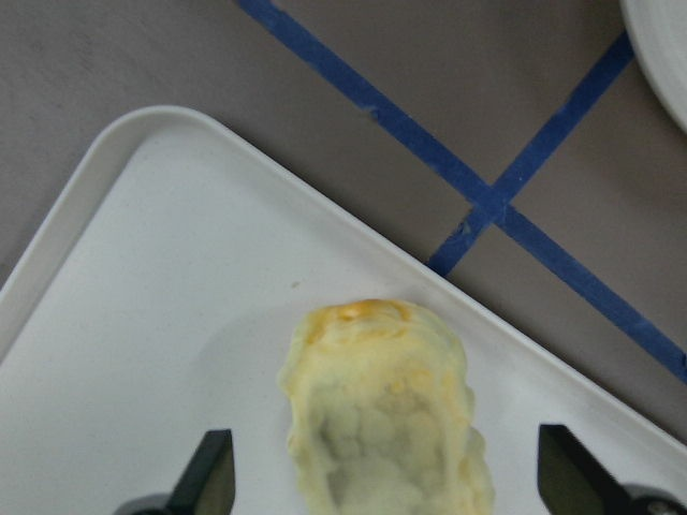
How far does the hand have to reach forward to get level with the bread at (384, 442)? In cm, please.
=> Still 0.6 cm.
